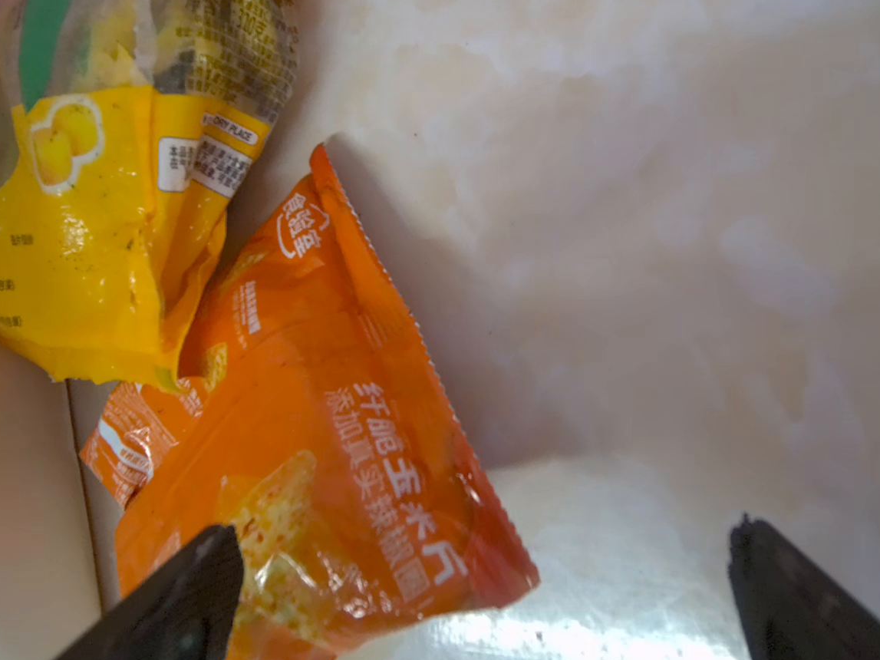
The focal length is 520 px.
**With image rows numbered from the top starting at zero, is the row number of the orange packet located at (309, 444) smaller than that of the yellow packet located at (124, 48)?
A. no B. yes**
A

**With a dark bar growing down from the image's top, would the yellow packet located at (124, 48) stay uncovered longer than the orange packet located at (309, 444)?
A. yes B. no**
B

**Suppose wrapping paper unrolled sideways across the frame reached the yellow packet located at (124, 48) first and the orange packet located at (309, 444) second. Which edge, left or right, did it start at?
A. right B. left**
B

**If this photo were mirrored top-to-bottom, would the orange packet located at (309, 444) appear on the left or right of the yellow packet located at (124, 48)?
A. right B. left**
A

